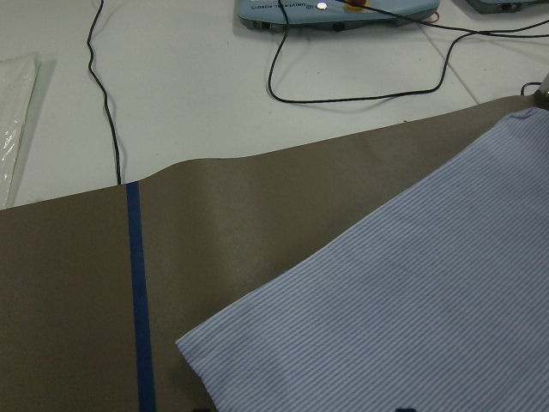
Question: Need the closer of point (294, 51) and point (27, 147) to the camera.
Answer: Pretty sure it's point (27, 147).

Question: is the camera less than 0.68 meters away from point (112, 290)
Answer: yep

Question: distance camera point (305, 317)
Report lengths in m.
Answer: Looks like 0.253 meters.

